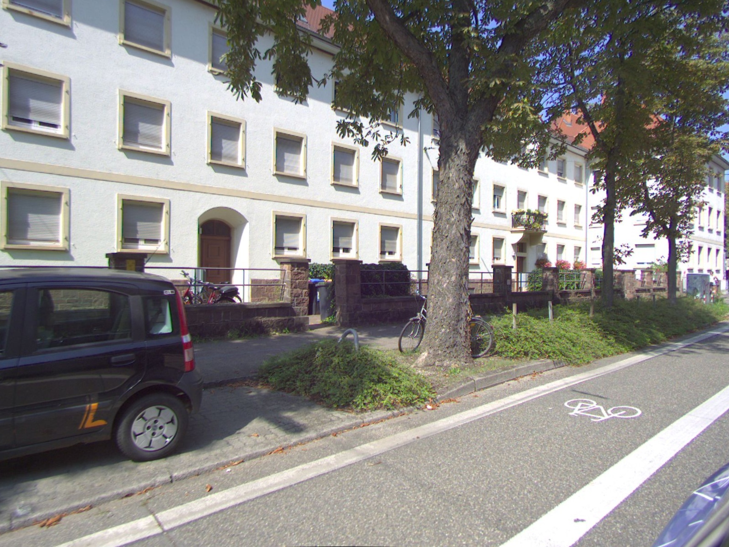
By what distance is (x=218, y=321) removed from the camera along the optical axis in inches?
351

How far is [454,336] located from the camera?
278 inches

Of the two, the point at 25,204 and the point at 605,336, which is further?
the point at 25,204

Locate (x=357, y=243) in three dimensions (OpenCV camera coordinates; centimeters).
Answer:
(-30, -123, 1940)

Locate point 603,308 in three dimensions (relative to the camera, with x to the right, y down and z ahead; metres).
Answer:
(5.75, 0.80, 11.18)

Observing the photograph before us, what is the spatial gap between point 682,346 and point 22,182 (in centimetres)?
1625

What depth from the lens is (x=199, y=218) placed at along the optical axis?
48.9ft

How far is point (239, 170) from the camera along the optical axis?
15.7 meters

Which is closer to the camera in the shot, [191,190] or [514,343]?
[514,343]

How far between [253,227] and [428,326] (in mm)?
10452

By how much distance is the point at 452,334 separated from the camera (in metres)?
7.05

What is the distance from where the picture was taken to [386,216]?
20556mm

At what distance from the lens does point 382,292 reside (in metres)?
12.4

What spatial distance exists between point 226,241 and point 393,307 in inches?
284

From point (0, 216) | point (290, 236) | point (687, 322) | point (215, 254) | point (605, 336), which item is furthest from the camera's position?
point (290, 236)

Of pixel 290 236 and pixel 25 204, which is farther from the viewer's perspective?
pixel 290 236

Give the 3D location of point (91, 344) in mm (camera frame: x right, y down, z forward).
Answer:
(-2830, 711, 4563)

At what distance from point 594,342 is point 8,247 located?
13895 millimetres

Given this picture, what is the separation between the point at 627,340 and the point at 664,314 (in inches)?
156

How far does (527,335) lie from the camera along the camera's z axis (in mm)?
8082

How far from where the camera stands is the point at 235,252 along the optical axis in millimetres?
16154

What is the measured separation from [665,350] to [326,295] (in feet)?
25.4

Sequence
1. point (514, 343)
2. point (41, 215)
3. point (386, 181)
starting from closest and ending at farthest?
point (514, 343) < point (41, 215) < point (386, 181)
